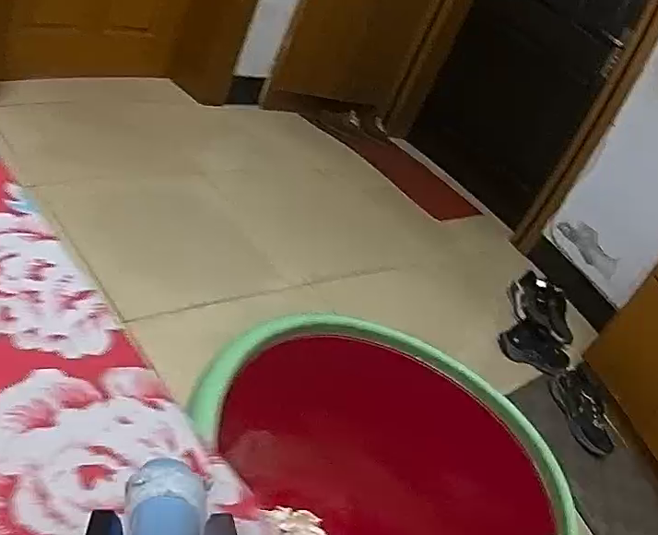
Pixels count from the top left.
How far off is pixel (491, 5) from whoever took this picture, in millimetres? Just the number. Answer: 2389
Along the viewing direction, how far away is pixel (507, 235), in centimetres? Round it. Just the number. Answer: 240
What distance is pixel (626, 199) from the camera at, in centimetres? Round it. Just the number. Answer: 201
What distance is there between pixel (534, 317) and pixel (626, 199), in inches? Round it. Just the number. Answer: 31
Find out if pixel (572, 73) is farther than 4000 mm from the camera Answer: no
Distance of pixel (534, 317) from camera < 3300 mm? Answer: yes
